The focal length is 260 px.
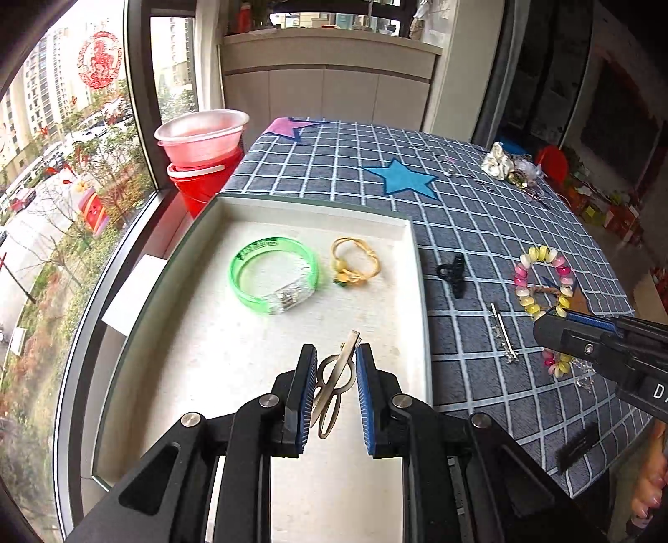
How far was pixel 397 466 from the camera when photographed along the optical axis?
5.43 inches

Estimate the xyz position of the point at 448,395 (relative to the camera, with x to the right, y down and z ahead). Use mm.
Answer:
(86, 85, 173)

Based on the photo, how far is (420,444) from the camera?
60mm

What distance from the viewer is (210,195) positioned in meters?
0.916

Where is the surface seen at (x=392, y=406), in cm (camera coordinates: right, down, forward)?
(1.9, 4.0, 7.9)

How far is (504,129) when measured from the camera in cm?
136.9

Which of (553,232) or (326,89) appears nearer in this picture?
(553,232)

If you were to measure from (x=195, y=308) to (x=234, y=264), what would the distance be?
5.3cm

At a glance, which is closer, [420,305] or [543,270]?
[420,305]

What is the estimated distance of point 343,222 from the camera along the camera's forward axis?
26.2 centimetres

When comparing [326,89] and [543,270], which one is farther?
[326,89]

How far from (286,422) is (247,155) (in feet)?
1.390

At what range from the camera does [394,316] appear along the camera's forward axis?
0.690ft

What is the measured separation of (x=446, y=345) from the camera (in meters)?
0.201

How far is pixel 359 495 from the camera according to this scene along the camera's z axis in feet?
0.407

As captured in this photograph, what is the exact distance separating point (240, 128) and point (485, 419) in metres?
1.065

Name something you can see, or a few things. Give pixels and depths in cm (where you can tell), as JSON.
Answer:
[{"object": "pink basin", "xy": [200, 138], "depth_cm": 69.9}, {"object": "gold bracelet", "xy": [355, 261]}, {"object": "white tray", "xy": [200, 359], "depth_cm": 17.0}, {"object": "thin metal hair clip", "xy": [334, 376]}, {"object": "green bangle", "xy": [273, 275]}]

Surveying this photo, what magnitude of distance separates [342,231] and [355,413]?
181 millimetres
